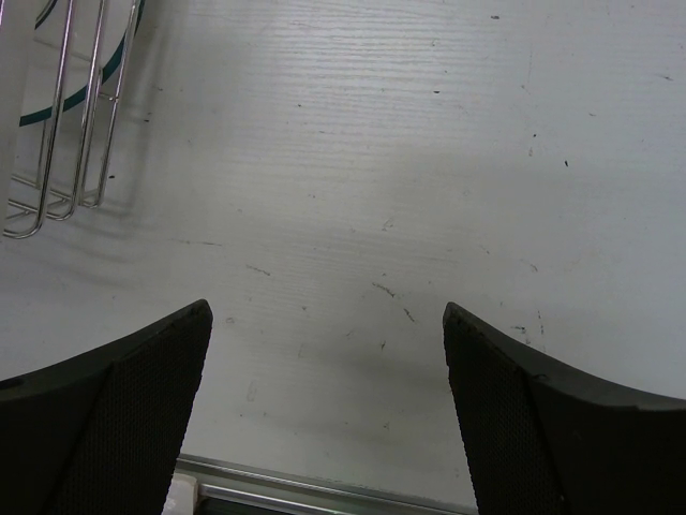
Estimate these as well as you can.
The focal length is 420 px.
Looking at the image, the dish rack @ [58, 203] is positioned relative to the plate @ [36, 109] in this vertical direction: down.
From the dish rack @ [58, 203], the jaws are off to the right as seen in the photo.
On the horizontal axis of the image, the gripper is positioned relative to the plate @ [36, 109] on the right.
